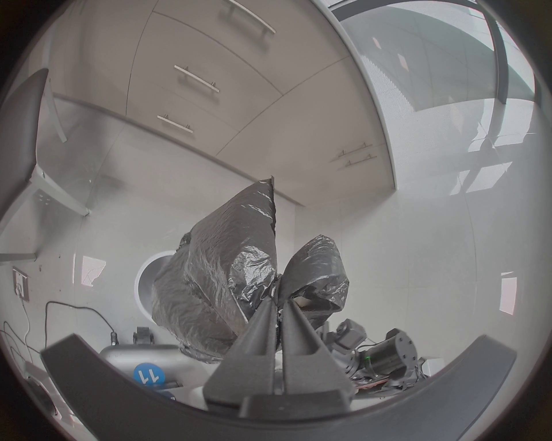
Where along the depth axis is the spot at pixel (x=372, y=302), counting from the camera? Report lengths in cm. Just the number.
69.3
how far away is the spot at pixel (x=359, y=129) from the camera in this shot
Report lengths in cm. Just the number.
43.7
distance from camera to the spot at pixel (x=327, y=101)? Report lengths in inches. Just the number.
14.2
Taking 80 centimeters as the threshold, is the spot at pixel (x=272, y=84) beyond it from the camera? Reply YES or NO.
NO.
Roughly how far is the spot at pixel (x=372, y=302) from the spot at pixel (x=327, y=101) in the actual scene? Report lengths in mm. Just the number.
976
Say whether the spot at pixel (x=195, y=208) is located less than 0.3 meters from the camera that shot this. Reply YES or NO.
NO.
